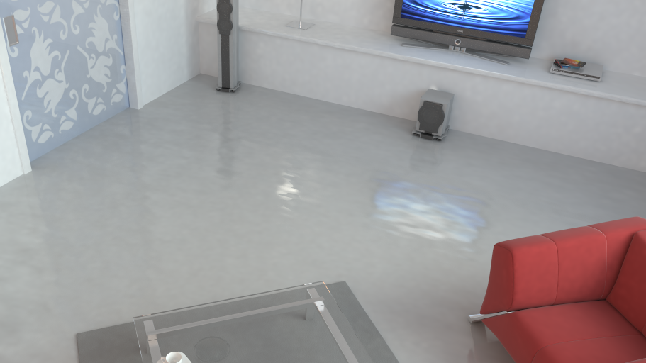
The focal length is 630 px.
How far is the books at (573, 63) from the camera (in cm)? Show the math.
Edge pixels: (561, 60), (585, 64)
Physical span ~ 22.4 cm
Span in the image = sqrt((585 - 561)**2 + (64 - 60)**2) = 24 px
Distance from the camera = focal length * physical span / span in the image = 630 * 22.4 / 24 = 588.0 cm
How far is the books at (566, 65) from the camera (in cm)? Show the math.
Edge pixels: (553, 61), (579, 68)
Physical span ~ 24.7 cm
Span in the image = sqrt((579 - 553)**2 + (68 - 61)**2) = 27 px
Distance from the camera = focal length * physical span / span in the image = 630 * 24.7 / 27 = 576.3 cm
